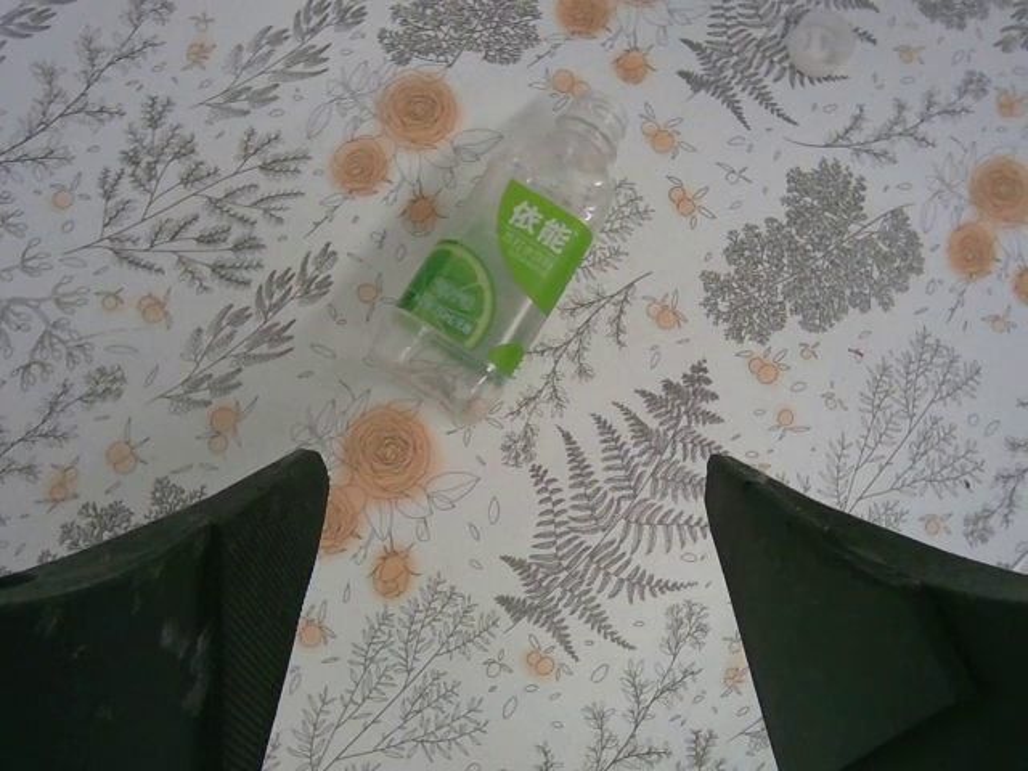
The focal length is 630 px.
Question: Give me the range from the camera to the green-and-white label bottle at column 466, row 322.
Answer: 25.2 cm

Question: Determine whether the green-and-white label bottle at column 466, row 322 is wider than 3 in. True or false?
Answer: false

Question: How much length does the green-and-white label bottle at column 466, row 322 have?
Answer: 18.3 cm

